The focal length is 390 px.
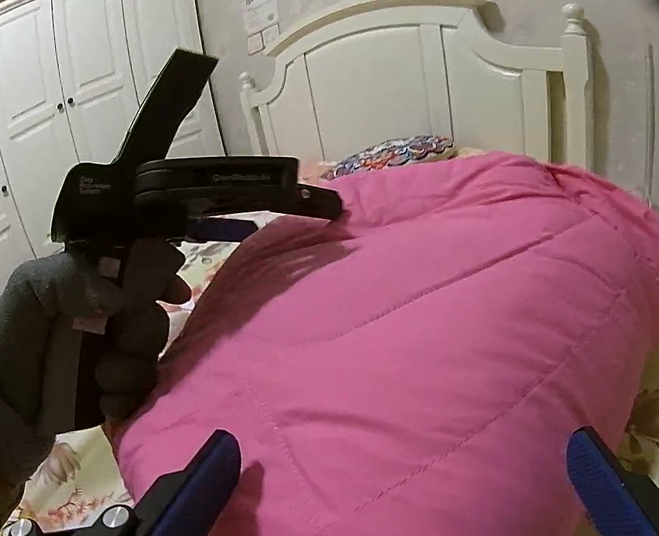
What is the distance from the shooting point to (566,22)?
77.6 cm

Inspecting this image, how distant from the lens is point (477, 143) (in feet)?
3.689

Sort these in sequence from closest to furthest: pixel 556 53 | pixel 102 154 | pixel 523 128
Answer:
pixel 556 53, pixel 523 128, pixel 102 154

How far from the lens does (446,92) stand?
111.6cm

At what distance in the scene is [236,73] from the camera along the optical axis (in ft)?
6.314

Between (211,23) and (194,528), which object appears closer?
(194,528)

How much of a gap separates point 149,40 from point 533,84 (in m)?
1.990

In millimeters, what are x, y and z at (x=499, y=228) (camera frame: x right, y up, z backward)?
(79, 20, -173)

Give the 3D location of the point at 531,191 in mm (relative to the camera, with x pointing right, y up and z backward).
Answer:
(110, 46, -196)

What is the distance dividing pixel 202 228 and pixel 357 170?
0.783 m

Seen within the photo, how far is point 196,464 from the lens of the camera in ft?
0.294

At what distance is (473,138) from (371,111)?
1.360ft

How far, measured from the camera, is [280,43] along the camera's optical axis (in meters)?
1.508

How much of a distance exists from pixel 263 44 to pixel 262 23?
111 mm

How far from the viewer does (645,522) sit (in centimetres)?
4.7

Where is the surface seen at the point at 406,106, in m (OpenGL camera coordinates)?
(0.240, 0.557, -1.246)

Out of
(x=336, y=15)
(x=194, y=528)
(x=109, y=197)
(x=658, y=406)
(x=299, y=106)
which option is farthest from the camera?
(x=299, y=106)

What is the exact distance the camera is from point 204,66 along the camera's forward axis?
0.200 meters

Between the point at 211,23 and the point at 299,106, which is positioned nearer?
the point at 299,106

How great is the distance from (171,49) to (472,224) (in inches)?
93.03

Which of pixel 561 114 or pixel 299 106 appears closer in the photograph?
pixel 561 114

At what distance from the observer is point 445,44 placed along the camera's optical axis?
1037mm

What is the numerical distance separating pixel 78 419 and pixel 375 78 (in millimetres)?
1373
